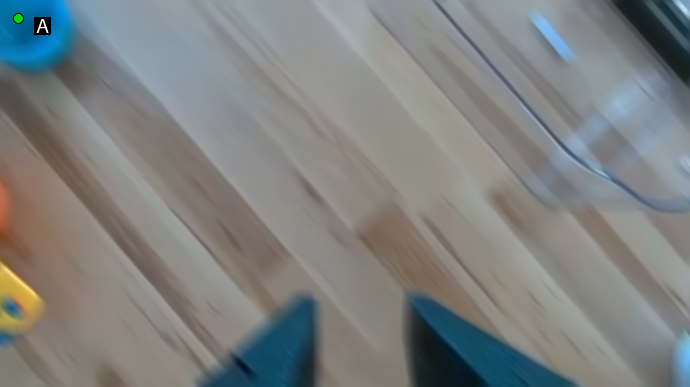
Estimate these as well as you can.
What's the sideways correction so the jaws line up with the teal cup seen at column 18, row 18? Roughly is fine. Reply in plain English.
The left/right gap between the gripper fingers and the teal cup seen at column 18, row 18 measures 9 inches left.
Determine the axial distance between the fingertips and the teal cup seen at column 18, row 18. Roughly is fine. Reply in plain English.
The teal cup seen at column 18, row 18 lies ahead of the gripper tips, along the gripper axis, by 11 inches.
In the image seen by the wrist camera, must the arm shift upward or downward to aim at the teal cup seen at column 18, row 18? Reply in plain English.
Going by the hand-eye camera, the hand must shift toward the teal cup seen at column 18, row 18 up.
